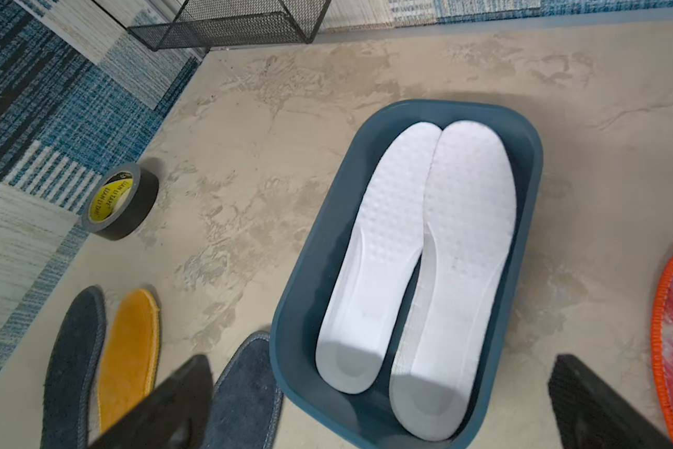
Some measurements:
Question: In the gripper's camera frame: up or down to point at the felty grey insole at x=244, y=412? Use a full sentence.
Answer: Going by the hand-eye camera, the hand must shift toward the felty grey insole at x=244, y=412 down.

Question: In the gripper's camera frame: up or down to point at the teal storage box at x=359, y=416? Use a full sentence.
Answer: Going by the hand-eye camera, the hand must shift toward the teal storage box down.

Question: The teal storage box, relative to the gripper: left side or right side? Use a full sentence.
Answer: To line up with the teal storage box, the gripper must shift left.

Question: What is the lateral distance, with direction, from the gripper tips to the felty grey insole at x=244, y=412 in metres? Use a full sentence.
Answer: Compared with the fingertips, the felty grey insole at x=244, y=412 sits off to the side by 0.124 metres to the left.

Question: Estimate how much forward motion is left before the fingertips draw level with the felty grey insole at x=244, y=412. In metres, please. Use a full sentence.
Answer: Ignoring sideways offset, the felty grey insole at x=244, y=412 is ahead of the fingertips along the gripper's pointing direction by 0.129 metres.

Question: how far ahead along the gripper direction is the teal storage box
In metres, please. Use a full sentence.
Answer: The teal storage box lies ahead of the gripper tips, along the gripper axis, by 0.088 metres.

